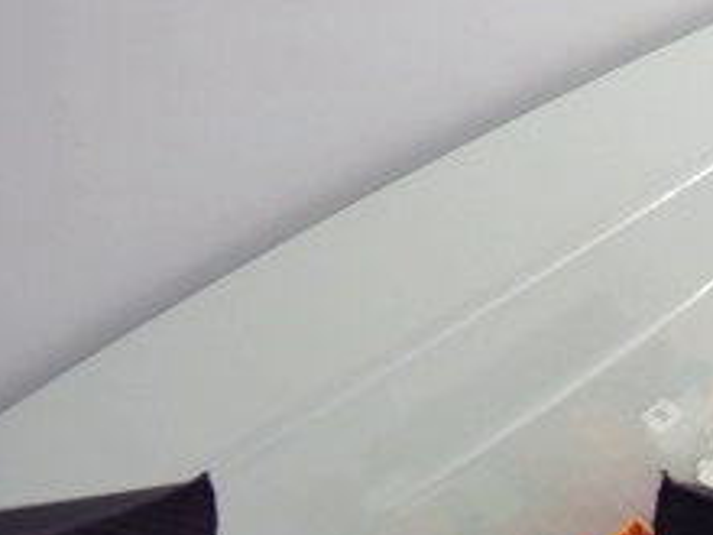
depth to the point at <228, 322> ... 46.7 centimetres
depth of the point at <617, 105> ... 54.1 centimetres
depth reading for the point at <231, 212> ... 49.7 centimetres
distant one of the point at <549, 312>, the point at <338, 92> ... The point at <338, 92>
